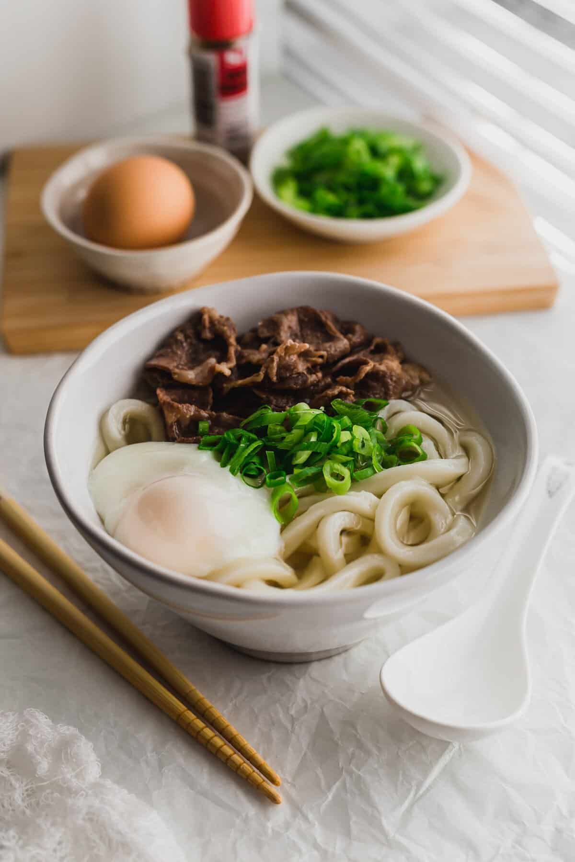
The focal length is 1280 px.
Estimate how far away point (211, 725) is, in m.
0.45
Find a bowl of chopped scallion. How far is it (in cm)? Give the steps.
Position in the image: (359, 172)
Endpoints: (250, 166), (469, 178)
Apparent size = √((469 - 250)² + (178 - 166)²) = 219 px
True size ≈ 11.4 cm
Depth = focal length · true size / apparent size = 1280 · 11.4 / 219 = 66.6 cm
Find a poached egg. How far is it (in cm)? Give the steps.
Position in the image: (182, 508)
Endpoints: (90, 475), (280, 544)
Apparent size = √((280 - 90)² + (544 - 475)²) = 202 px
True size ≈ 7.1 cm
Depth = focal length · true size / apparent size = 1280 · 7.1 / 202 = 45.0 cm
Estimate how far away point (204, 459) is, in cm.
47.4
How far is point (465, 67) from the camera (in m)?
0.71
